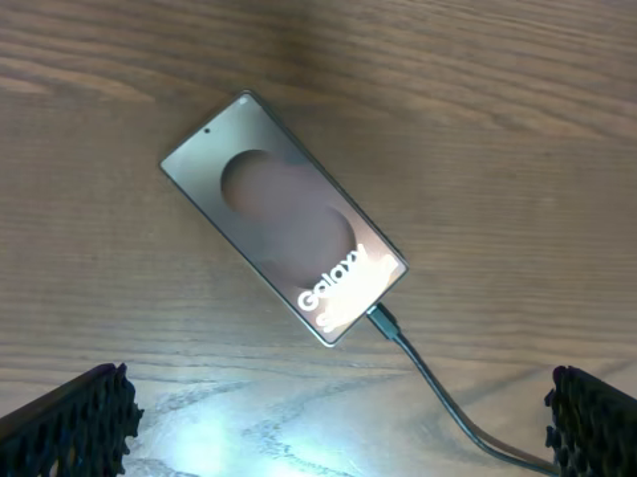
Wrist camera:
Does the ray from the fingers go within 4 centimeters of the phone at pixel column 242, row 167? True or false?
False
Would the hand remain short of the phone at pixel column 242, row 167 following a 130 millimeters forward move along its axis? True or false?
True
